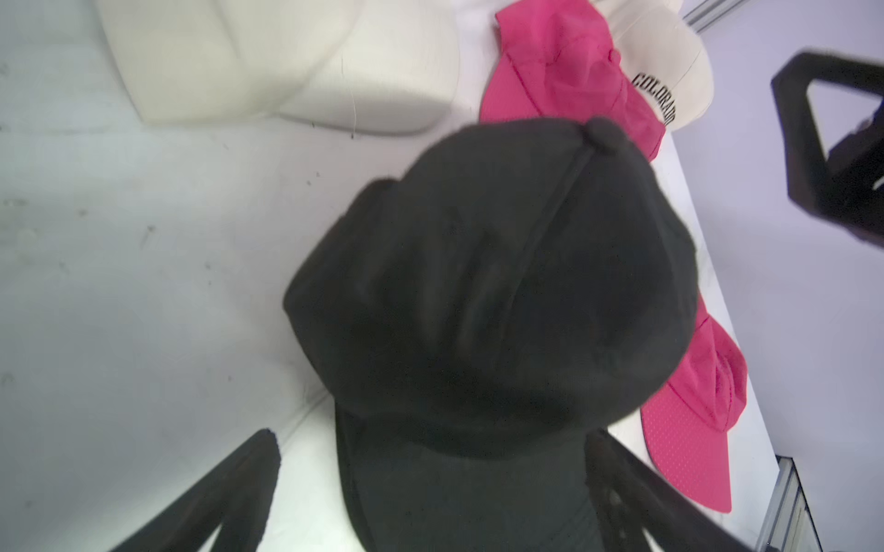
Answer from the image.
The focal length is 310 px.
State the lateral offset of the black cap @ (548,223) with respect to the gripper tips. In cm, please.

It's 4 centimetres right.

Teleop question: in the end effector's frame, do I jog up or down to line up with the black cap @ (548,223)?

You'd move up.

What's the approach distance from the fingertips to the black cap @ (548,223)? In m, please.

0.03 metres.

